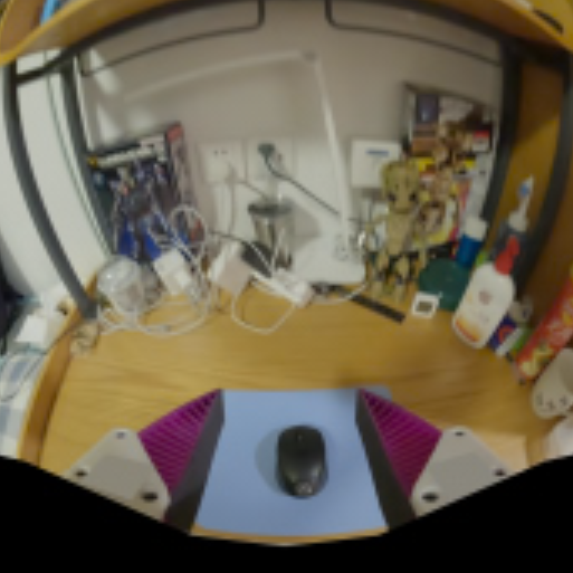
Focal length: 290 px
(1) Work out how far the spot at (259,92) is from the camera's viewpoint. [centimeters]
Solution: 43.4 cm
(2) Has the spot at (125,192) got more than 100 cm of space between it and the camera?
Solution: nope
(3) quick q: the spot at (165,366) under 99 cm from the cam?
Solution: yep
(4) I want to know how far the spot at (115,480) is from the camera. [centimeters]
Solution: 6.6 cm
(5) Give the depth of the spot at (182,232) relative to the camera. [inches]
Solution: 21.7 in
